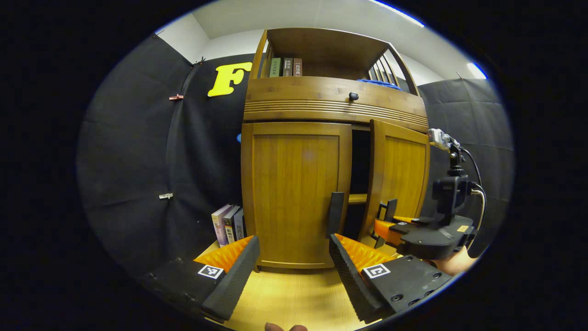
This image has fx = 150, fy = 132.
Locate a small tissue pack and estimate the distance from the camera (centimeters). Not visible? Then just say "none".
none
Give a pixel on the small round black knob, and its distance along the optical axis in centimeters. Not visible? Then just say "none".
(353,96), 29.4 centimeters
